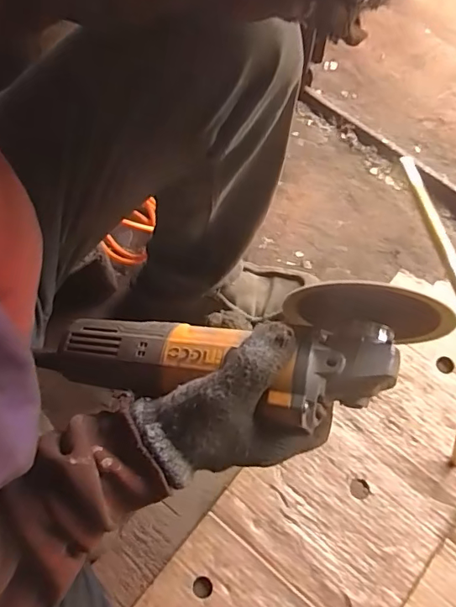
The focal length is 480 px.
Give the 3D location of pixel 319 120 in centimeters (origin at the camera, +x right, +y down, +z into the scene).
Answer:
(16.9, -33.6, 90.6)

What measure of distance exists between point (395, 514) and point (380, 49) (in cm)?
88.0

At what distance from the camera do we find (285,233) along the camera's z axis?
821mm

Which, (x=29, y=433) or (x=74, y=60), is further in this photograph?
(x=74, y=60)

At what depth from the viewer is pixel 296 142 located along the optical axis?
0.892 m

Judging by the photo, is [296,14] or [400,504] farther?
[400,504]

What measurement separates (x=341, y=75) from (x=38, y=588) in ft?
3.210

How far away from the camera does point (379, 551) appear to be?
0.587m

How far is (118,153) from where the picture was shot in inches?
17.08

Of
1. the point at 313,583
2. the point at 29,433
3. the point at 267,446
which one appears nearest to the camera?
the point at 29,433

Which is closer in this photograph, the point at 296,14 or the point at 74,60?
the point at 296,14

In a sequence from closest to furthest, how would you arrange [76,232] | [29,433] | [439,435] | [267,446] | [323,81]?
[29,433] < [267,446] < [76,232] < [439,435] < [323,81]

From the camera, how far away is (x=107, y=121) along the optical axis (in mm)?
417

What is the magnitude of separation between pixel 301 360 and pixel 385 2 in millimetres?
1052

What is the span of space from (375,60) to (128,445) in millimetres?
946

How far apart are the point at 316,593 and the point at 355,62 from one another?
93.3cm

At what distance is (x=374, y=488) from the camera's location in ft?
2.029

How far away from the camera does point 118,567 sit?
1.891ft

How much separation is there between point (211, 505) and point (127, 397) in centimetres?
31.3

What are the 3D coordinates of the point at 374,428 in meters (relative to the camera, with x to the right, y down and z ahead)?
(0.200, 0.171, 0.651)

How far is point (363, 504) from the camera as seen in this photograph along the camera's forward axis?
0.609m

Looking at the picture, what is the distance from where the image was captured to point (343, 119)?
900 millimetres

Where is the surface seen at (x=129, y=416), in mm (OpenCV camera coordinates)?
(-68, 79, 336)
